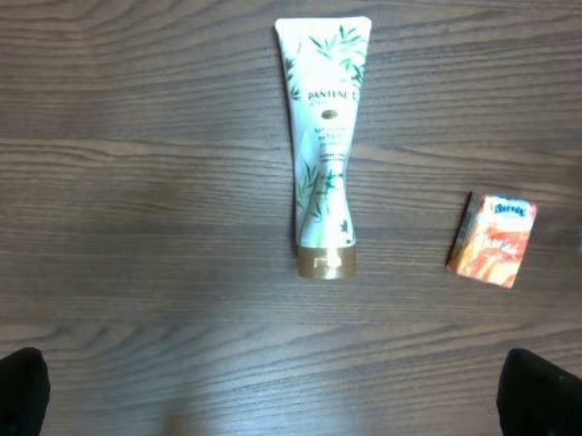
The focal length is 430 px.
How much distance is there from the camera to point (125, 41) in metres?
0.349

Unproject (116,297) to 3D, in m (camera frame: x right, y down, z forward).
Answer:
(-0.155, 0.070, 0.370)

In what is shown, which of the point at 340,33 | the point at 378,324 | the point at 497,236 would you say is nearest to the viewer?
the point at 340,33

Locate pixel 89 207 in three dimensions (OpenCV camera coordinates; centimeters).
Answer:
(-17.3, -0.9, 35.9)

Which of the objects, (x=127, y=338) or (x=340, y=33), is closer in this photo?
(x=340, y=33)

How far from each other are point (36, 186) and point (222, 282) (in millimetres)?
179

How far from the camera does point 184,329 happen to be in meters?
0.380

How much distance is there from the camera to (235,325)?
0.386 metres

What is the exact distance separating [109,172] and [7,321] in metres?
0.160

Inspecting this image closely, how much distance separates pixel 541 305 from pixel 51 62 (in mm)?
491

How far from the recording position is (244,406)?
0.395 m

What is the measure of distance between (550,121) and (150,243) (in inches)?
14.80

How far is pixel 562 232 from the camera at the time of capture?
0.417 meters

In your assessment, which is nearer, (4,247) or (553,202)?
(4,247)

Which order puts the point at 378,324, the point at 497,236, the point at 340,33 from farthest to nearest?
the point at 378,324, the point at 497,236, the point at 340,33

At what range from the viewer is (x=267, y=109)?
1.213 feet

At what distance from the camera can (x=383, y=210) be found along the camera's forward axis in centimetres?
39.2

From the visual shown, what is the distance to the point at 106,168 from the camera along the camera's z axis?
35.7cm

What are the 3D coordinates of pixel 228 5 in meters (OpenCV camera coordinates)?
(-0.052, -0.177, 0.357)

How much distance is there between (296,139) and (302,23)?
3.71 inches

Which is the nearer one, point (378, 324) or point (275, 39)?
point (275, 39)

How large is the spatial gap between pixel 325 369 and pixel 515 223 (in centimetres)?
20.9

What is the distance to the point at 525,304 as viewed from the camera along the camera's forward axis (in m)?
0.420
